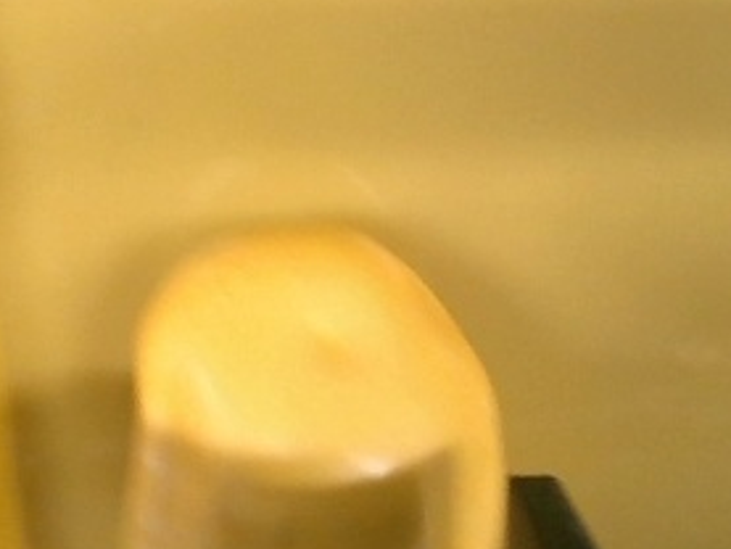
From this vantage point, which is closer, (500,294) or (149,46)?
(149,46)

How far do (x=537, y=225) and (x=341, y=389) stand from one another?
55mm

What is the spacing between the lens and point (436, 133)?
19.5cm

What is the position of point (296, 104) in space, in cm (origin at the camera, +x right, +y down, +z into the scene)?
(-1.3, -3.2, 19.0)

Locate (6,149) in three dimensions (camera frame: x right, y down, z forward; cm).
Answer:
(-6.8, -2.3, 18.6)

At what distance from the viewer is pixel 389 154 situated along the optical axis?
0.195m

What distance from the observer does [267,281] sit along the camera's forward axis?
0.182 meters

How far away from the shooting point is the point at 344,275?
0.606 ft

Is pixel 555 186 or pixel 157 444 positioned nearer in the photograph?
pixel 157 444

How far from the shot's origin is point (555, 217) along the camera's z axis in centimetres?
20.4

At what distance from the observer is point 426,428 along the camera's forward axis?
0.181 meters

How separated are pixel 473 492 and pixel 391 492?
1.8 cm

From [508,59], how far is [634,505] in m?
0.103

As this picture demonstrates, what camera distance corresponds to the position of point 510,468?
8.83 inches

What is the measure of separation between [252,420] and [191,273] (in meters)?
0.032

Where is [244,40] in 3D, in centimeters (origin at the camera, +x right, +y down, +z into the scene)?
(-2.2, -4.3, 18.4)

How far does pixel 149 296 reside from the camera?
0.657 ft

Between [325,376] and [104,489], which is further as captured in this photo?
[104,489]

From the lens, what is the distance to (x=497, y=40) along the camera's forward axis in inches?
7.48

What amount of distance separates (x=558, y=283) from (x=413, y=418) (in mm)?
48

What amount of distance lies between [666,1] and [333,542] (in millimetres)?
115
